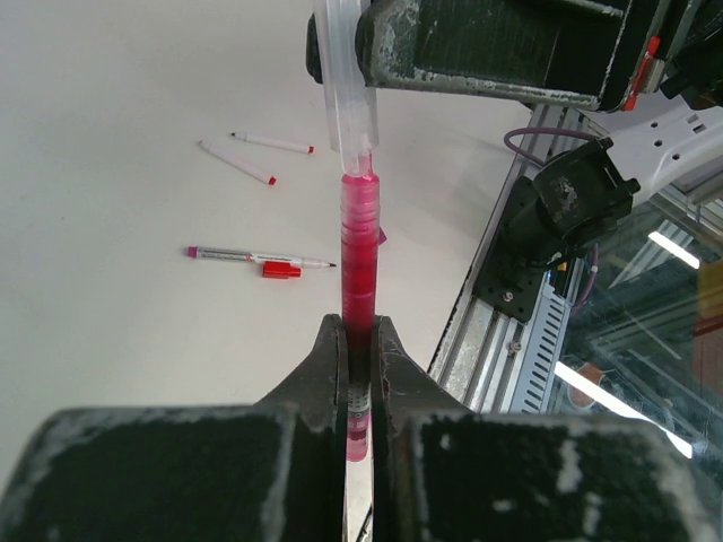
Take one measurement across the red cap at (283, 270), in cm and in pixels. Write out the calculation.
Real size ~ 3.4 cm
Edge pixels: (264, 269), (301, 272)
Size in the image = sqrt((301 - 264)**2 + (272 - 269)**2) = 37 px
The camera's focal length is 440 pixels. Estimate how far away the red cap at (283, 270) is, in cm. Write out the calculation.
Distance = focal length * real size / size in the image = 440 * 3.4 / 37 = 40.4 cm
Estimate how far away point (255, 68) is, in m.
0.507
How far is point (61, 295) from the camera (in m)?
0.342
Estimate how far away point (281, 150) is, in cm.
47.1
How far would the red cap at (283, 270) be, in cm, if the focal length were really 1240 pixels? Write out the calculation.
Distance = focal length * real size / size in the image = 1240 * 3.4 / 37 = 113.9 cm
